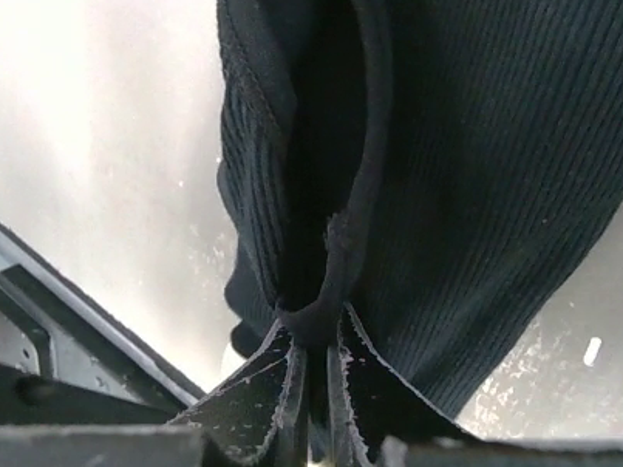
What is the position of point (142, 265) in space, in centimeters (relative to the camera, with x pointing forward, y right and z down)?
(24.3, -6.7, 1.3)

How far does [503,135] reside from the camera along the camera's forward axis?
0.12 metres

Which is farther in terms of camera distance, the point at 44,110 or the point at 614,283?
the point at 44,110

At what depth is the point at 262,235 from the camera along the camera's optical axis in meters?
0.14

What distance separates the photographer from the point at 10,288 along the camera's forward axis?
13.14 inches

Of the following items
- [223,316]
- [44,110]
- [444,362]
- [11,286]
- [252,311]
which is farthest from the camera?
[11,286]

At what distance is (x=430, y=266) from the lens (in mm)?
146

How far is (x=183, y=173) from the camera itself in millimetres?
205

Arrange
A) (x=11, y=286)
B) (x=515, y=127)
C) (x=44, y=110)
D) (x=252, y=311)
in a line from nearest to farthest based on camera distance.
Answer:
(x=515, y=127)
(x=252, y=311)
(x=44, y=110)
(x=11, y=286)

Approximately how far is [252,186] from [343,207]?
2.2 cm

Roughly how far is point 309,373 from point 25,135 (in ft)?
0.70

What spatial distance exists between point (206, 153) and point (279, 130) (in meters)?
0.06

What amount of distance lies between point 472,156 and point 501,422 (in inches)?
3.01

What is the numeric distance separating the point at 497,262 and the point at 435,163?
27 millimetres

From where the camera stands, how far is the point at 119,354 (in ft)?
1.00

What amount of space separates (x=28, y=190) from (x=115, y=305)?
67 millimetres

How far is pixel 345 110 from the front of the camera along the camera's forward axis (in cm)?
14.0

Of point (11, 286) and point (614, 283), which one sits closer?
point (614, 283)

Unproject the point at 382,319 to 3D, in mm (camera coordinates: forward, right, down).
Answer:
(156, 18, 22)

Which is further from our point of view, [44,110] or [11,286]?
[11,286]

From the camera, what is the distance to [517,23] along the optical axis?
0.377 ft

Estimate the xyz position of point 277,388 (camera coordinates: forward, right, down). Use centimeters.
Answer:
(9.1, -0.5, 2.3)

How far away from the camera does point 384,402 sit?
0.280 feet
